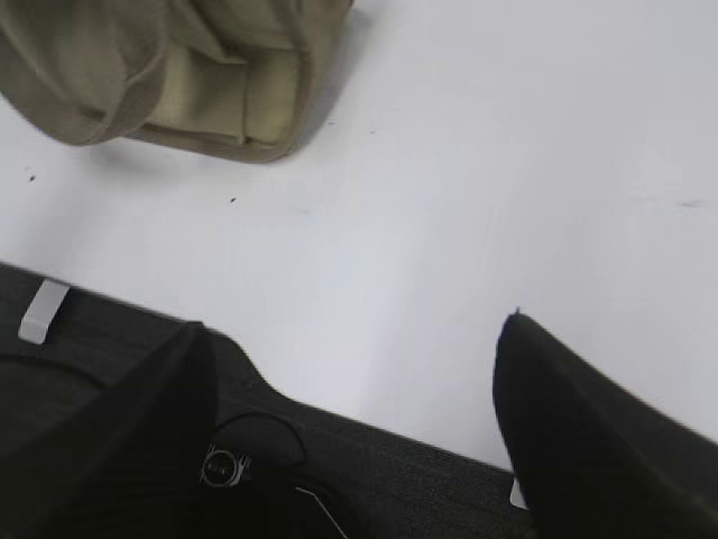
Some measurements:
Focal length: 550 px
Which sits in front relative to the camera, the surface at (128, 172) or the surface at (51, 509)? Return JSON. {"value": "surface at (51, 509)"}
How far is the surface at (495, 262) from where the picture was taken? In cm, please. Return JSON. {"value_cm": 34}
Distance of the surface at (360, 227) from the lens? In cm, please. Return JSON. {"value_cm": 35}
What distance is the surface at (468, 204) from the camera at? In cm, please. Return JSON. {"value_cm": 35}
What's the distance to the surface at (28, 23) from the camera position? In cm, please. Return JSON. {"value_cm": 31}
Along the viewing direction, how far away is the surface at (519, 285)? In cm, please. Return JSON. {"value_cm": 33}
